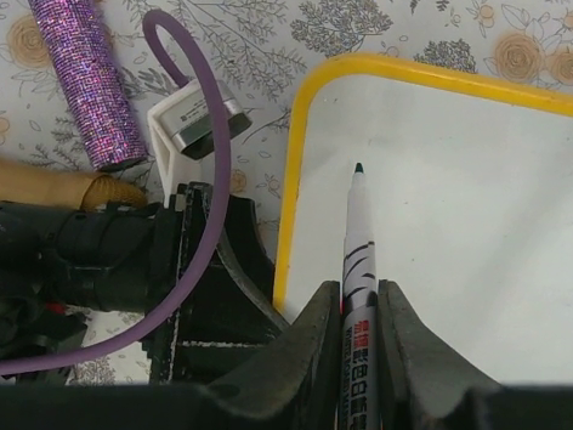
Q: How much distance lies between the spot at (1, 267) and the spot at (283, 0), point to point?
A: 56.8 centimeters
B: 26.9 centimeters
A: B: 26.9 centimeters
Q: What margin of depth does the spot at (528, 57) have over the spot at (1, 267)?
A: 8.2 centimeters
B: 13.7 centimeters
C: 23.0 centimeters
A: B: 13.7 centimeters
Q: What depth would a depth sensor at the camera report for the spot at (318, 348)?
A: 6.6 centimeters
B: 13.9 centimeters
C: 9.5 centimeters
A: C: 9.5 centimeters
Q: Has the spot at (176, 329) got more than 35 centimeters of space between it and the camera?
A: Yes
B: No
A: B: No
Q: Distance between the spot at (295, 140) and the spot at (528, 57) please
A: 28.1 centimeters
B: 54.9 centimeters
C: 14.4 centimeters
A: A: 28.1 centimeters
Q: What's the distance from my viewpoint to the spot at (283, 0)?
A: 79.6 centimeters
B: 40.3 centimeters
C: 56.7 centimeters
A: B: 40.3 centimeters
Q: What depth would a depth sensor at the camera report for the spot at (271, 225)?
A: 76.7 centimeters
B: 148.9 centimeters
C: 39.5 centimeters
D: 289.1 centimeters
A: C: 39.5 centimeters
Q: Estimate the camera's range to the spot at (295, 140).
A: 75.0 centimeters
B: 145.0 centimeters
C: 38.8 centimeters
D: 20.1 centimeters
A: D: 20.1 centimeters
